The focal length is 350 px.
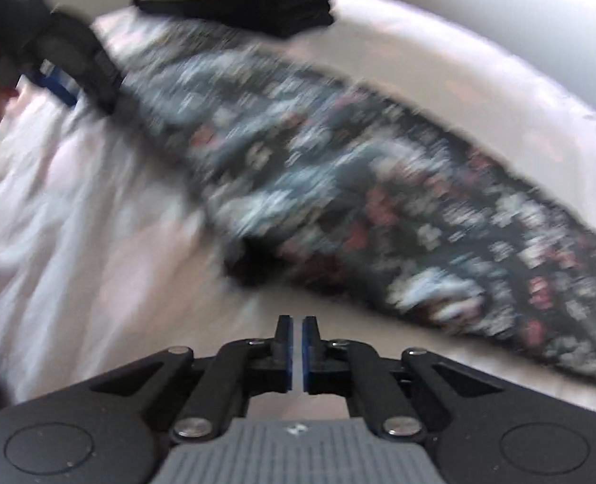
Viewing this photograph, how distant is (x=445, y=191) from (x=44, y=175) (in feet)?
1.097

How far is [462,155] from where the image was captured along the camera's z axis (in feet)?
1.051

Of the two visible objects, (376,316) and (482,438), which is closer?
(482,438)

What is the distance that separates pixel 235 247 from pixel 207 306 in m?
0.037

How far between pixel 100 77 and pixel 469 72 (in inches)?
25.27

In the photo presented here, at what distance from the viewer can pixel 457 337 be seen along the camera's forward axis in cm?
19.7

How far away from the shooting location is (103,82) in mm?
204

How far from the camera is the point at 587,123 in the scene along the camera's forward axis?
62.2cm

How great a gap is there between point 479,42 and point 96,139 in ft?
3.553

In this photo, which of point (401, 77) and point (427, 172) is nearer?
point (427, 172)

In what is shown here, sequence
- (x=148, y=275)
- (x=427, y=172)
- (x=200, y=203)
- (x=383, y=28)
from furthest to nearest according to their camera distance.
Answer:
(x=383, y=28)
(x=427, y=172)
(x=200, y=203)
(x=148, y=275)

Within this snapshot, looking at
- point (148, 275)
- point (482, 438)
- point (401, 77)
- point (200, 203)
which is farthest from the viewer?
point (401, 77)

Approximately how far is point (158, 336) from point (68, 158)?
0.186m

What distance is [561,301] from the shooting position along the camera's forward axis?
219 mm

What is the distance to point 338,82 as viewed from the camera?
361mm

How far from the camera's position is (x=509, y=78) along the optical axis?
643 millimetres

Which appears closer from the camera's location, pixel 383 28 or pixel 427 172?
pixel 427 172

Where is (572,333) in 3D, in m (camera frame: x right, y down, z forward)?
(0.206, 0.070, 0.201)

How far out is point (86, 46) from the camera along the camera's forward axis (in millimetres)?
174

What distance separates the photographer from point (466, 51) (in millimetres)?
713

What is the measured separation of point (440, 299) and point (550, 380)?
0.106 meters

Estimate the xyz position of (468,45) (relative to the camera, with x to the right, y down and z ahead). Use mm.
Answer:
(465, -536, 777)

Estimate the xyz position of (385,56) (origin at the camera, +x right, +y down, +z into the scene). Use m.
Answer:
(0.142, -0.303, 0.510)
